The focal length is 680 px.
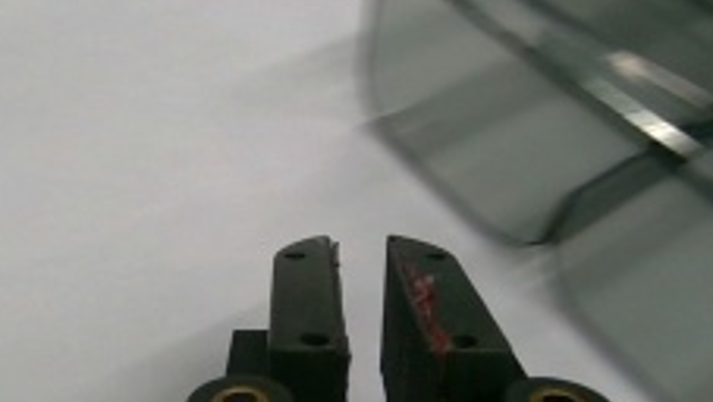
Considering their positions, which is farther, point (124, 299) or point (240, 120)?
point (240, 120)

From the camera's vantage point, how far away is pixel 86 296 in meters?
0.13

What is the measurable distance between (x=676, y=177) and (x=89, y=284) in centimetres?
10.8

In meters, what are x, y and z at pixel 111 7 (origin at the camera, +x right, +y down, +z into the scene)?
(-0.070, -0.055, 0.193)

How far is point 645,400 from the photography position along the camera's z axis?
0.13 meters

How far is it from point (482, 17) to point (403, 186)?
0.05 metres

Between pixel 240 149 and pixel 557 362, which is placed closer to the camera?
pixel 557 362

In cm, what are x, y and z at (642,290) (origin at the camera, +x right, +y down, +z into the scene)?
(5.1, 1.6, 12.8)

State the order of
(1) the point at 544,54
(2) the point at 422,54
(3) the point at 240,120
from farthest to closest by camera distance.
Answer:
(3) the point at 240,120, (2) the point at 422,54, (1) the point at 544,54

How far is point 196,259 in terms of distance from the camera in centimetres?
14.1

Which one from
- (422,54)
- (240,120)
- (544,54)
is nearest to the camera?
(544,54)

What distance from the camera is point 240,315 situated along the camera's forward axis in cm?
13.4

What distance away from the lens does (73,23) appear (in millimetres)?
186

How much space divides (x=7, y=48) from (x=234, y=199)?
8.0 cm

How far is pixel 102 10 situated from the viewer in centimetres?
19.1

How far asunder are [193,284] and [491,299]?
0.203 feet

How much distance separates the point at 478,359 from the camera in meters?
0.07

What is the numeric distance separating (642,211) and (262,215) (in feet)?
0.25

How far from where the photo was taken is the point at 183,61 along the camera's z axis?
0.595 ft

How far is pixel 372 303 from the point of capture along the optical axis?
0.458ft

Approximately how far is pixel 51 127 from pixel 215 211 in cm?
4.8

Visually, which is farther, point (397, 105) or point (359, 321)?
point (397, 105)

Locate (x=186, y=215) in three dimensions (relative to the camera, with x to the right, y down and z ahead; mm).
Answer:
(-38, 3, 149)
